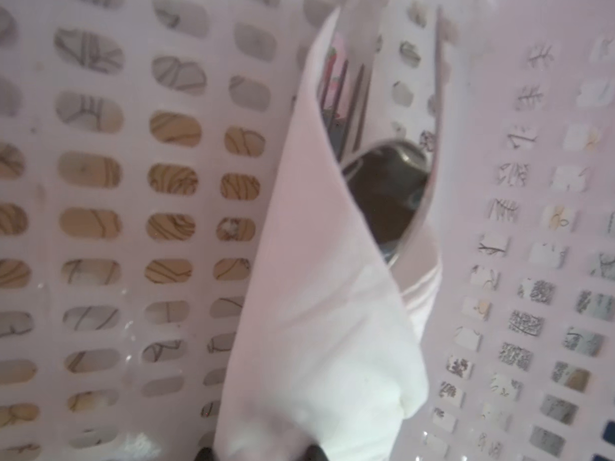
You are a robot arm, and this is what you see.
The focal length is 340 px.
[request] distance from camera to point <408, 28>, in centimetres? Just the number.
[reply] 10.4
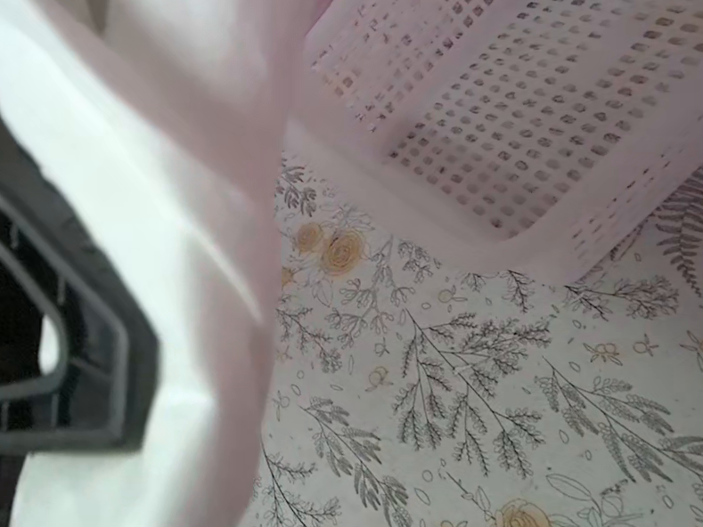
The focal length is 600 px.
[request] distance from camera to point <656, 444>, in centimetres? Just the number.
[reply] 35.2
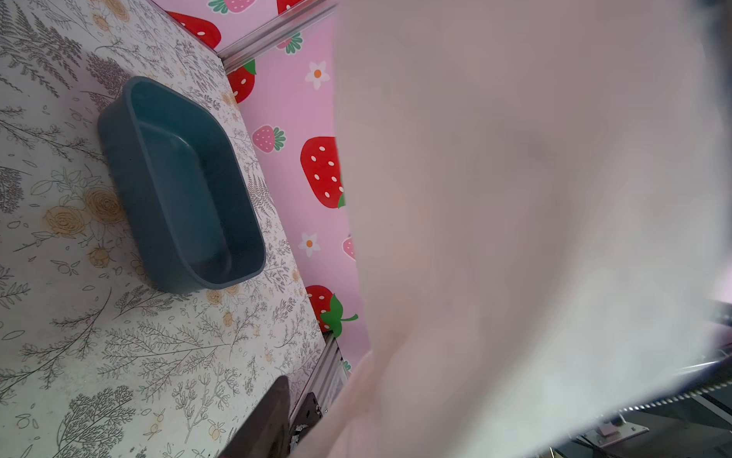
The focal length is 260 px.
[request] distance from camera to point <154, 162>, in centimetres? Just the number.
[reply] 34.4
